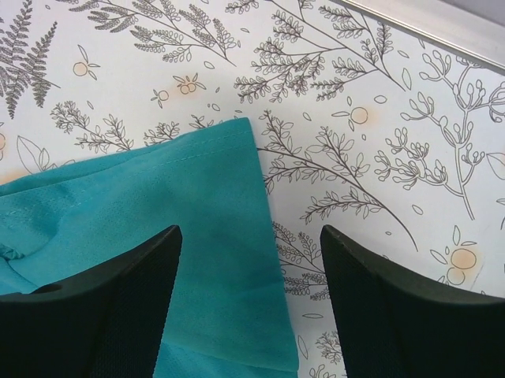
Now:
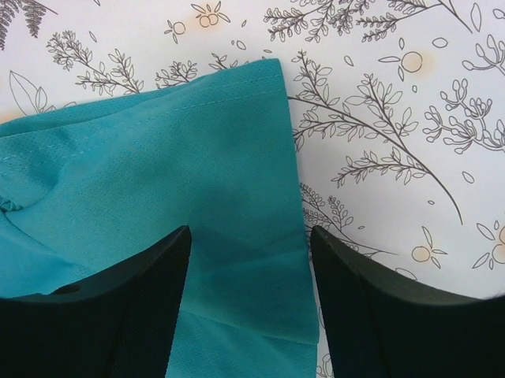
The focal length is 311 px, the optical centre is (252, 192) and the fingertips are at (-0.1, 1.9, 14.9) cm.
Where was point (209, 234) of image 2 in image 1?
[194, 270]
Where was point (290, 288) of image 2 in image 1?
[270, 318]
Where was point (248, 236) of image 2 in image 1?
[229, 271]
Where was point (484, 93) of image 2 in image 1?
[421, 138]
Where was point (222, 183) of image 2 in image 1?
[204, 224]
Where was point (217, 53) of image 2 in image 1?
[196, 114]
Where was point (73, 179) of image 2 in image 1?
[72, 228]
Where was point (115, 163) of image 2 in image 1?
[109, 212]
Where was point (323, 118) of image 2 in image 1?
[289, 165]
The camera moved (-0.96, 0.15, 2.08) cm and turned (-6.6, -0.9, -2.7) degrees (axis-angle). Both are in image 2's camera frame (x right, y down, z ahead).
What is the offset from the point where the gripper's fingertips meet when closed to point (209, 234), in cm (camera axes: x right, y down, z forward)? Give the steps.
Match in image 1: (194, 270)
Lens distortion: small, but the point shifts too little to triangulate reliably
Depth by eye: about 15.2 cm
Right of the camera = (x - centre x) * depth / focal length = (209 - 252) * 15.2 / 311 = -2.1 cm
Down from the camera = (y - centre y) * depth / focal length = (234 - 192) * 15.2 / 311 = 2.1 cm
From the fingertips = (right, down, depth) - fingertips = (-2.1, 2.1, 15.2) - (-0.1, 1.9, 14.9) = (-2.0, 0.2, 0.3) cm
Between the fingers? yes
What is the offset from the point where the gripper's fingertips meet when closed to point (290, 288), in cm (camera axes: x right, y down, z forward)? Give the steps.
Match in image 1: (270, 318)
Lens distortion: small
Corrected for the turn = (270, 318) rotated by (6.6, 0.9, 2.7) degrees = (269, 279)
Disparity in x = 269 - 290 = -21 px
Pixels from centre = 269 - 252 = 17 px
Depth = (focal length * move right - pixels from centre * move ahead) / disparity = (311 * (-0.96) - 17 * 2.08) / (-21) = (-298.56 - 35.36) / (-21) = -333.92 / (-21) = 15.9 cm
Right of the camera = (x - centre x) * depth / focal length = (290 - 252) * 15.9 / 311 = 1.9 cm
Down from the camera = (y - centre y) * depth / focal length = (288 - 192) * 15.9 / 311 = 4.9 cm
From the fingertips = (right, down, depth) - fingertips = (1.9, 4.9, 15.9) - (-0.1, 1.9, 14.9) = (2.0, 3.0, 1.0) cm
Between the fingers? no
